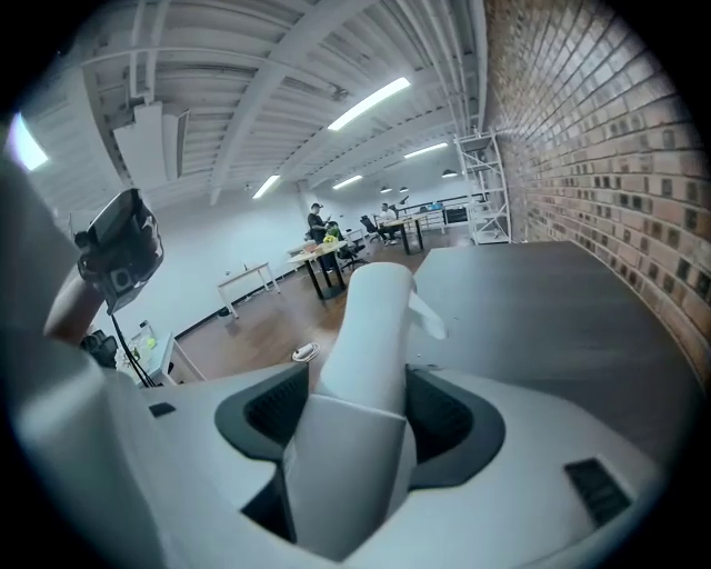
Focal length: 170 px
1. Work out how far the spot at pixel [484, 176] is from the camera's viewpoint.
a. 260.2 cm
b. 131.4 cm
a
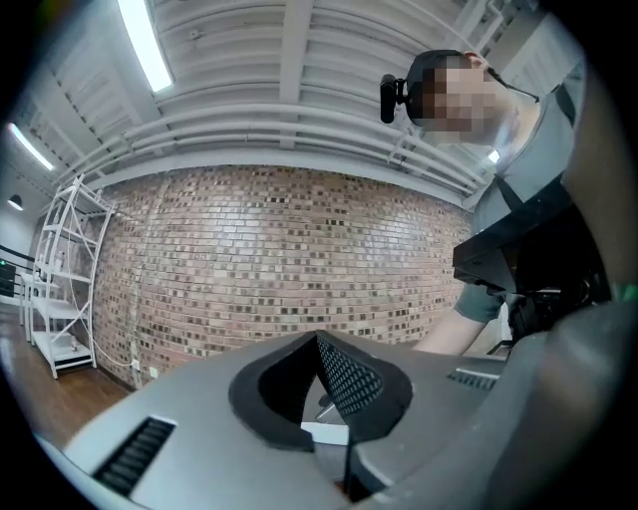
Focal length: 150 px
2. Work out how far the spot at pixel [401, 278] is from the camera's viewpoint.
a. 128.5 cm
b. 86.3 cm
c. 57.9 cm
a
